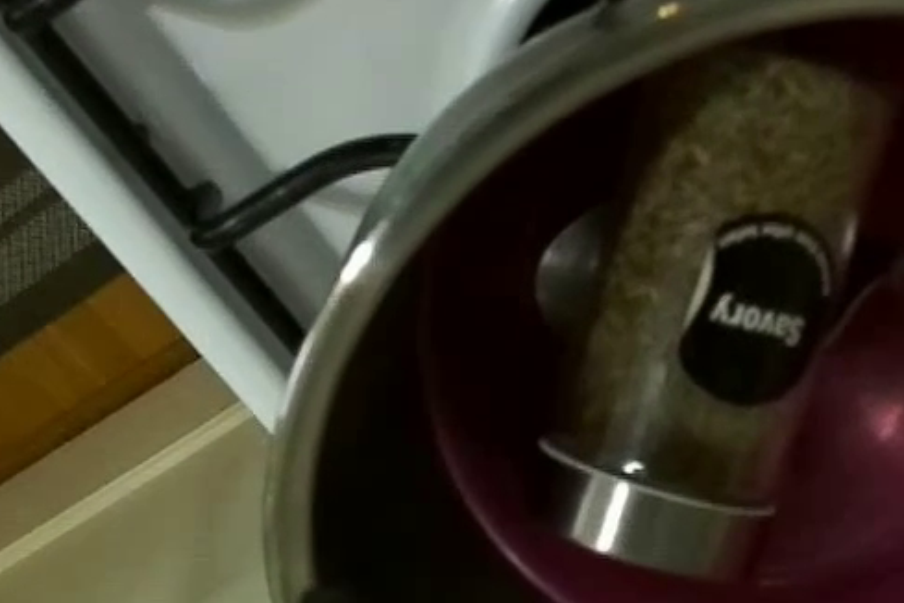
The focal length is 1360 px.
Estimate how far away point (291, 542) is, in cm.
21.8
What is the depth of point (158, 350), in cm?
141.8
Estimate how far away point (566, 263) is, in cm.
25.3
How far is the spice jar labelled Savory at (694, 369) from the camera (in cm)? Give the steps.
Physical span ≈ 8.5 cm
Endpoints: (638, 563), (785, 56)
Apparent span = √((785 − 638)² + (563 − 56)²) = 528 px
Distance = focal length × physical span ÷ apparent span = 1360 × 8.5 ÷ 528 = 21.9 cm
